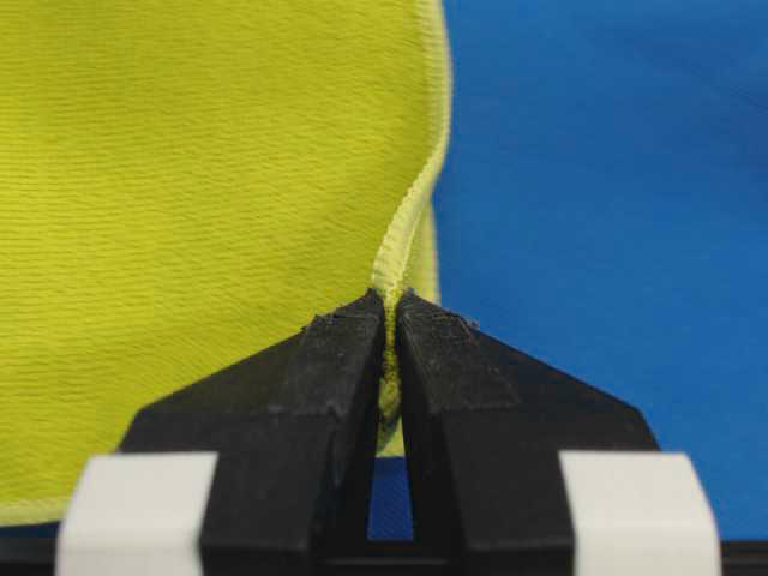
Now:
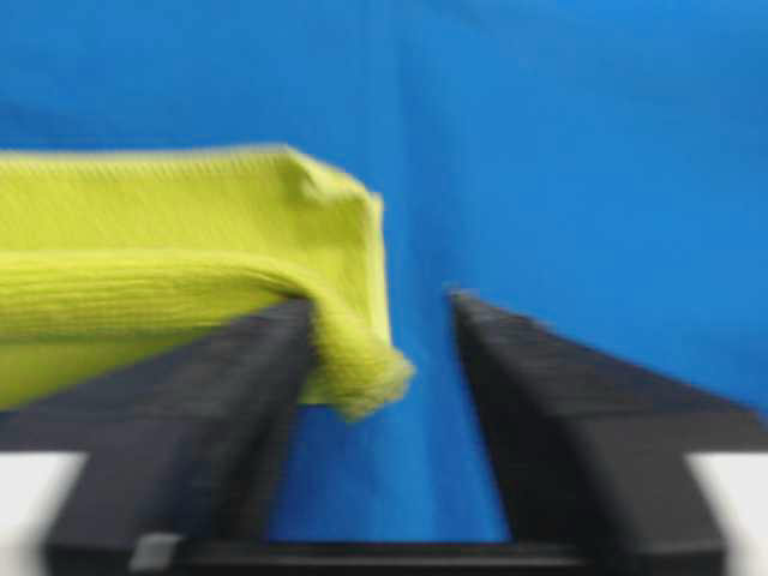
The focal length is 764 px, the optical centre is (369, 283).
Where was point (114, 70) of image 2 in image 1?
out of view
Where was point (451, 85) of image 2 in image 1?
out of view
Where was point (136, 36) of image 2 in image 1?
out of view
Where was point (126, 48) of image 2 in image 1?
out of view
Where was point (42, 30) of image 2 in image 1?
out of view
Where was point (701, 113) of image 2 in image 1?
out of view
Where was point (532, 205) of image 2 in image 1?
out of view
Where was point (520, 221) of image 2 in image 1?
out of view
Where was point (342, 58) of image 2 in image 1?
out of view
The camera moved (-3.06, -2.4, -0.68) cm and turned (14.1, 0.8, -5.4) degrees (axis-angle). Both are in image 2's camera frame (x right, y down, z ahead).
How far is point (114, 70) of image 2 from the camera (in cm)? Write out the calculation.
Same point in image 1: out of view, so can't triangulate
Estimated depth ≈ 27.1 cm
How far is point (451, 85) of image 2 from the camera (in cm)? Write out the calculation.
Same point in image 1: out of view, so can't triangulate
Estimated depth ≈ 28.7 cm
